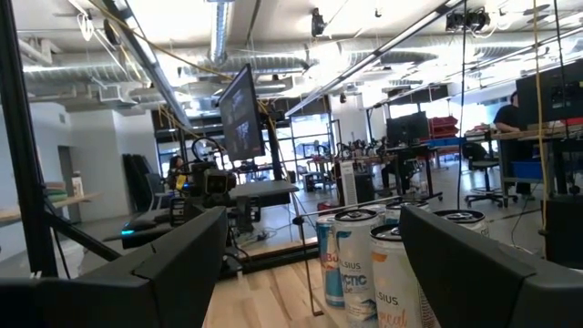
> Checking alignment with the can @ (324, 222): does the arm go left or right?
Right, judging by the image.
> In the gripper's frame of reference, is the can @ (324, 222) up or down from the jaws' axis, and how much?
It's 0.184 m down in the gripper's frame.
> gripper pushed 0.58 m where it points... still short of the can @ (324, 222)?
no
